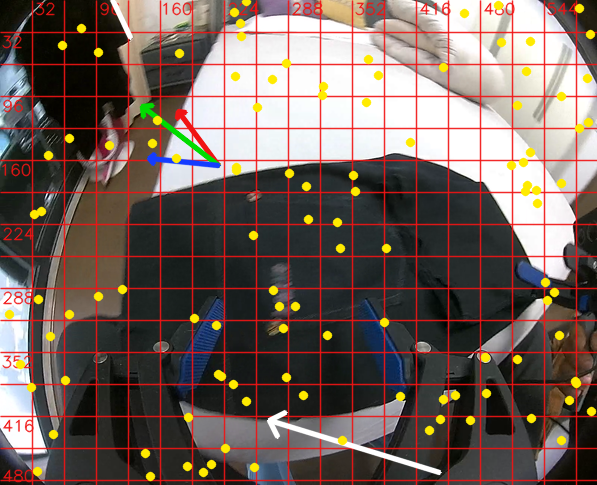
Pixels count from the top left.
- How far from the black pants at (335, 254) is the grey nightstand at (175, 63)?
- 1.796 m
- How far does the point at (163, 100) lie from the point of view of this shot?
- 1.427 m
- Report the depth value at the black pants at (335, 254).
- 0.240 m
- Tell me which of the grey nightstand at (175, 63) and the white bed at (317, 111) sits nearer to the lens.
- The white bed
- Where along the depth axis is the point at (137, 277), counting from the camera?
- 0.207 m
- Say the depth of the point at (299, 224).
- 0.255 m
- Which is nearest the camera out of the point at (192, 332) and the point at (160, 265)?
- The point at (192, 332)
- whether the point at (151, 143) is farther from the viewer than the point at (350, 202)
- Yes
